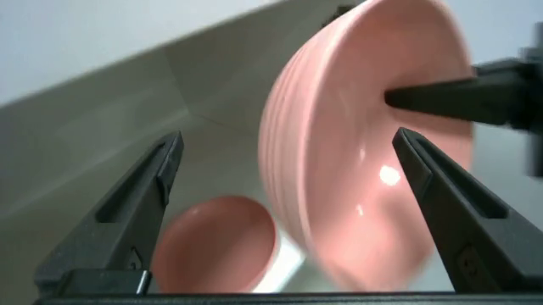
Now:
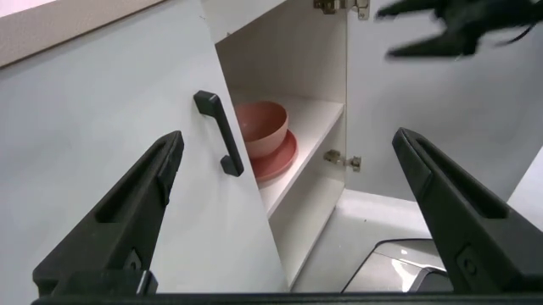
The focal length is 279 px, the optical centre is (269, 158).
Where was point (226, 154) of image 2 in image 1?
out of view
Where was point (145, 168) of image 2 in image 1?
on the gripper
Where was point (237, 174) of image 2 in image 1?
out of view
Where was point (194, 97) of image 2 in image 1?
out of view
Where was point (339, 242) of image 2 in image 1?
out of view
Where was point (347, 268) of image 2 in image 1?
out of view
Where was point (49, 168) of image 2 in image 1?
out of view
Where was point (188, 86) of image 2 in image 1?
out of view
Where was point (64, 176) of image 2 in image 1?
out of view
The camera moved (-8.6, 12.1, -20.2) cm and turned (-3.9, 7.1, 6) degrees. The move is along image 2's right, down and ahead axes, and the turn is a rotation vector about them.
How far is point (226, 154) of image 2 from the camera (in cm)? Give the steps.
In image 1: out of view, so can't triangulate
Depth ~ 29.6 cm
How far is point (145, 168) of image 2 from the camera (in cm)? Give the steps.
In image 1: it moves with the camera, so can't triangulate
Depth ~ 10.0 cm
